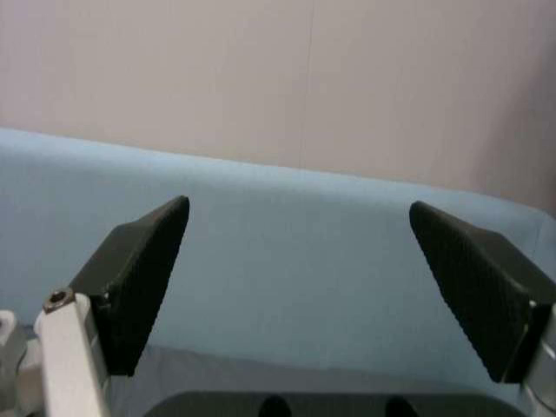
**Estimate the camera's range to pixel (363, 20). Give it in cm.**
73.3 centimetres

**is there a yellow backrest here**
No

**Find the backrest. Give the pixel, then the depth in cm.**
(295, 252), 69.8 centimetres

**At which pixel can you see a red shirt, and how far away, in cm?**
No red shirt in this image

